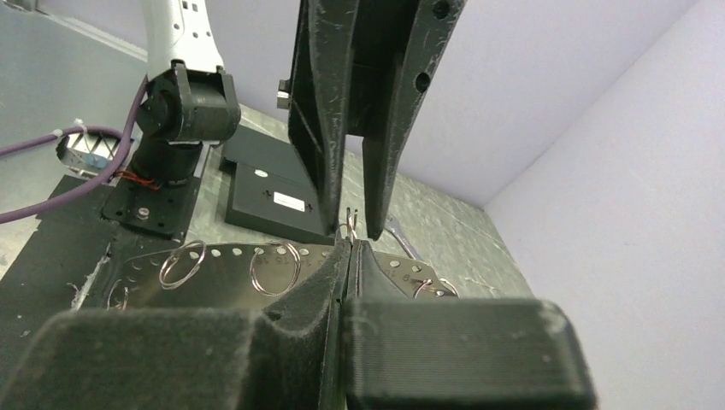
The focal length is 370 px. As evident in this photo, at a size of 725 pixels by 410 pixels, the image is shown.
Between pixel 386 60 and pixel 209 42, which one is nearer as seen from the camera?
pixel 386 60

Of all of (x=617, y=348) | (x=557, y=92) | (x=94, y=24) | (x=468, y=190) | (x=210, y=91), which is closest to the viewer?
(x=210, y=91)

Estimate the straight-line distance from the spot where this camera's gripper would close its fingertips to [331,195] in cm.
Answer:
3.9

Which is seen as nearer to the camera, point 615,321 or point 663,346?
point 663,346

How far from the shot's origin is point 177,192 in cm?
44.2

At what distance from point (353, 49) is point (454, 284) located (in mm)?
556

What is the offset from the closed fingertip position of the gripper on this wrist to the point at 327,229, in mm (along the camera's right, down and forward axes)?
(-14, -6, 32)

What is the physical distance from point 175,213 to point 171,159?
2.43 inches

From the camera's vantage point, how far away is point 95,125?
45.2 centimetres

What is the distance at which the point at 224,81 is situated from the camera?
39.1 centimetres

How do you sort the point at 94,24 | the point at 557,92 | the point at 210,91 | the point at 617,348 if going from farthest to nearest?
the point at 557,92, the point at 617,348, the point at 94,24, the point at 210,91

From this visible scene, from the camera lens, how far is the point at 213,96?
1.250ft

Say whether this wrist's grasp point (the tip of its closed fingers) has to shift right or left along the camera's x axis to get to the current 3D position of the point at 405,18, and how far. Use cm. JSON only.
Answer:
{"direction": "right", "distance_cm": 2.3}

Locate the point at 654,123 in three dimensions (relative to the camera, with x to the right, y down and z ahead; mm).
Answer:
(561, -157, 721)

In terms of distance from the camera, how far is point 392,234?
2.161ft

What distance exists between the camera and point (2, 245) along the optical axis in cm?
30.7

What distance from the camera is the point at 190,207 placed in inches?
17.70

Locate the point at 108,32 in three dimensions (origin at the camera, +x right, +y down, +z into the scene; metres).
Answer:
(-0.426, -0.280, 0.599)

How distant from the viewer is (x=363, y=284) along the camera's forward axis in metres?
0.096

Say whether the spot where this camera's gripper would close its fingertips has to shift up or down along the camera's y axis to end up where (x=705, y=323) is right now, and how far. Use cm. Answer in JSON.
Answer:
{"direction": "down", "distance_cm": 16.4}

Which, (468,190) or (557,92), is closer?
(557,92)

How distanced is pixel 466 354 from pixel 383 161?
0.156 meters

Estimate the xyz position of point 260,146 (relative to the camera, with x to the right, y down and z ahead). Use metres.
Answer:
(-0.171, -0.089, 0.583)

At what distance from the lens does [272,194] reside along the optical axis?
0.516m

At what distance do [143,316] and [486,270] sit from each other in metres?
0.785

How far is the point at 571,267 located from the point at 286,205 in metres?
0.604

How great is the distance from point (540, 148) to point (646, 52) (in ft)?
0.931
